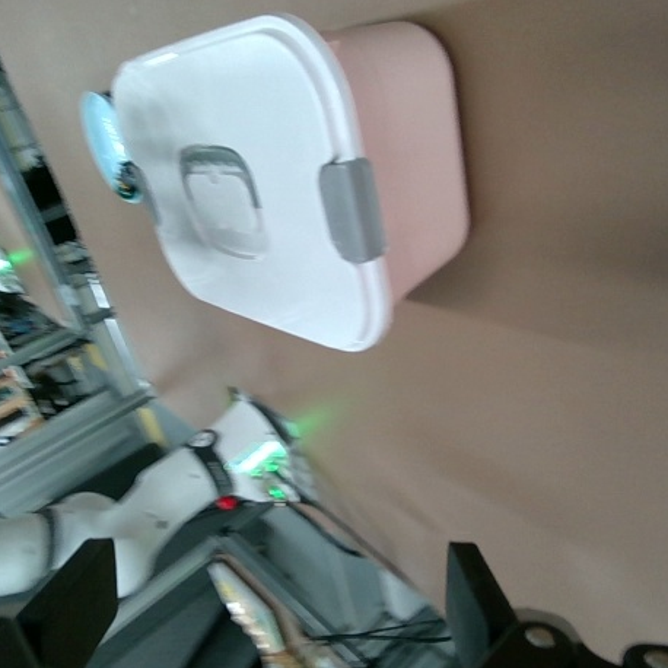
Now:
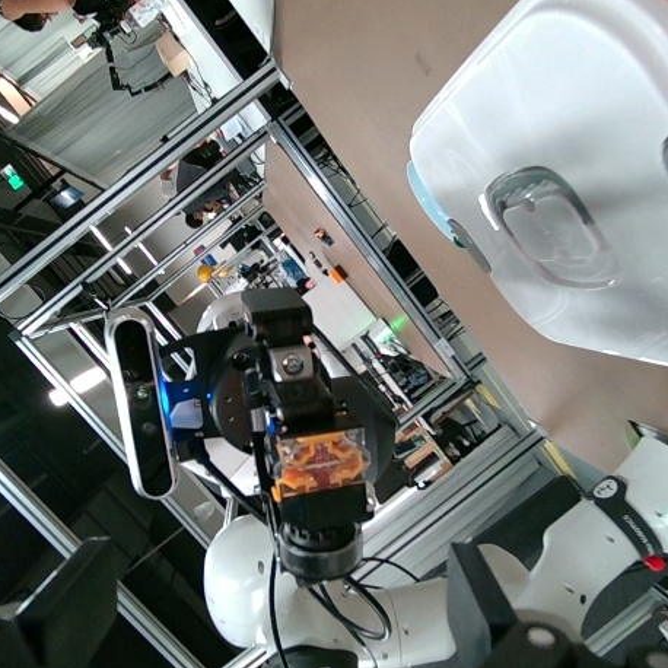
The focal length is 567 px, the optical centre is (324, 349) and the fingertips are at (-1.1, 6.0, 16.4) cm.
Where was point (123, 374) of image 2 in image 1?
out of view
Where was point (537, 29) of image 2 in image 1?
[262, 47]
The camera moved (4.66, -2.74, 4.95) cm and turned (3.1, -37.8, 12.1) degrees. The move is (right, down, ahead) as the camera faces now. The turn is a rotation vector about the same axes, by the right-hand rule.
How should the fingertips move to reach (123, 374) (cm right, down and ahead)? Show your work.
In image 1: out of view, so can't triangulate
Depth ≈ 33.4 cm
Right of the camera = (x - centre x) · depth / focal length = (123 - 324) · 33.4 / 567 = -11.8 cm
Down from the camera = (y - centre y) · depth / focal length = (374 - 349) · 33.4 / 567 = 1.5 cm
Offset = (right, down, depth) - fingertips = (-11.8, 1.5, 33.4) - (-1.1, 6.0, 16.4) = (-10.7, -4.5, 17.0) cm
Would the fingertips close on that exact spot? no
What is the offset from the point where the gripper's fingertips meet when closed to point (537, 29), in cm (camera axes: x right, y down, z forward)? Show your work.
In image 1: (262, 47)
Lens distortion: too large to triangulate
Depth ≈ 26.4 cm
Right of the camera ≈ 10.0 cm
Down from the camera ≈ -15.1 cm
Offset = (right, down, depth) - fingertips = (10.0, -15.1, 26.4) - (-1.1, 6.0, 16.4) = (11.1, -21.1, 10.0) cm
Would the fingertips close on that exact spot? no
